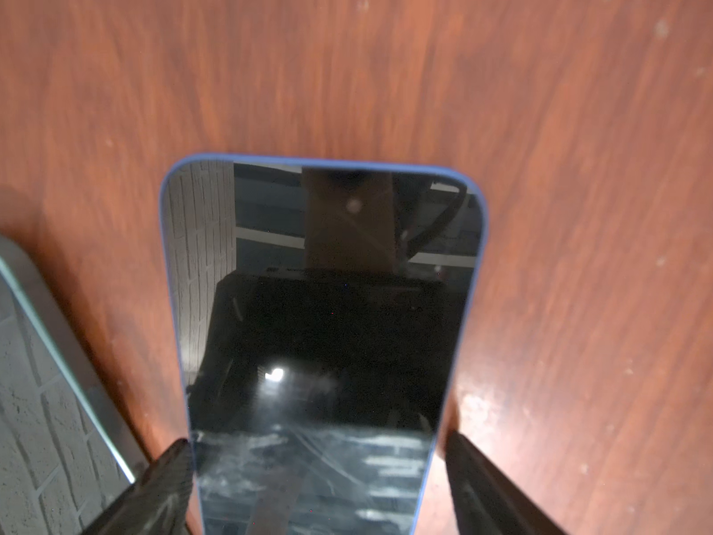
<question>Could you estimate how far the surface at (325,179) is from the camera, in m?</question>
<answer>Maybe 0.067 m.</answer>
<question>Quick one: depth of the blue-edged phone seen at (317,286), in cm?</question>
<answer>About 7.4 cm.</answer>
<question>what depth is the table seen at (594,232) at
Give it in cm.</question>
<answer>Estimated at 8.0 cm.</answer>
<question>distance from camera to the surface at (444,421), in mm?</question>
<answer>The depth is 96 mm.</answer>
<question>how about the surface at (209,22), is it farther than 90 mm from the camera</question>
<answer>no</answer>
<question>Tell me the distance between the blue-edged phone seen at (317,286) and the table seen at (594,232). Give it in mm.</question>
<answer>About 68 mm, straight-line.</answer>
